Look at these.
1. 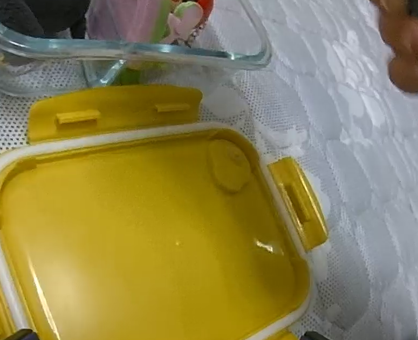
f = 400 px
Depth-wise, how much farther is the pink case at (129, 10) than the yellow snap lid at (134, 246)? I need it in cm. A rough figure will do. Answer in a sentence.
The depth gap between the yellow snap lid at (134, 246) and the farther pink case at (129, 10) is 3 cm.

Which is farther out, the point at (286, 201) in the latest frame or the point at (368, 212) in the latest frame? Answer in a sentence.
Of the pair the point at (286, 201) in the latest frame and the point at (368, 212) in the latest frame, the one farther out is the point at (368, 212) in the latest frame.

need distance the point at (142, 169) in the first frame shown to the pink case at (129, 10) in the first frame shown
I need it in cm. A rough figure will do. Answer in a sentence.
The real-world distance between the point at (142, 169) in the first frame shown and the pink case at (129, 10) in the first frame shown is approximately 10 cm.

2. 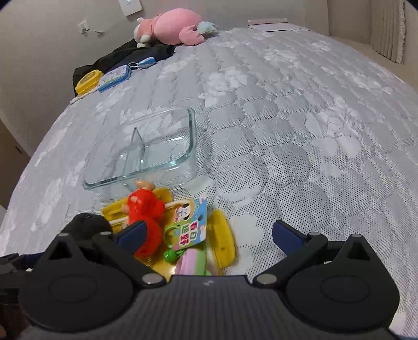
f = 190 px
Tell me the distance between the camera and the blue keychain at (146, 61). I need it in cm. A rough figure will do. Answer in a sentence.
The blue keychain at (146, 61) lies at roughly 69 cm from the camera.

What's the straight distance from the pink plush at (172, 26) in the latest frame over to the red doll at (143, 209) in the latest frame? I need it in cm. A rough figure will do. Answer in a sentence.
The estimated distance from the red doll at (143, 209) in the latest frame to the pink plush at (172, 26) in the latest frame is 99 cm.

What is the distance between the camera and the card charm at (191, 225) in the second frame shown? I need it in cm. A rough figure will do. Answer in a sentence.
The camera sees the card charm at (191, 225) in the second frame shown at a depth of 21 cm.

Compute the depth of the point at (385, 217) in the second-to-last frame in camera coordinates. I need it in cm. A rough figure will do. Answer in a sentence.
The distance between the camera and the point at (385, 217) in the second-to-last frame comes out to 37 cm.

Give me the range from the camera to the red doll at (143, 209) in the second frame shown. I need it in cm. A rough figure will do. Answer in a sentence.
The red doll at (143, 209) in the second frame shown is at a depth of 21 cm.

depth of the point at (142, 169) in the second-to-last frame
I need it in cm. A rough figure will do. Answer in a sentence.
The point at (142, 169) in the second-to-last frame appears at a camera distance of 22 cm.

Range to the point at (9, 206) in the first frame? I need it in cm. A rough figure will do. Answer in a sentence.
The range from the camera to the point at (9, 206) in the first frame is 17 cm.

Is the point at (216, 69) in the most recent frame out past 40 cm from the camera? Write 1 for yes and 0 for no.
1

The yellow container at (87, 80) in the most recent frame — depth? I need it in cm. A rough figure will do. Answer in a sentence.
In camera coordinates, the yellow container at (87, 80) in the most recent frame has a depth of 73 cm.

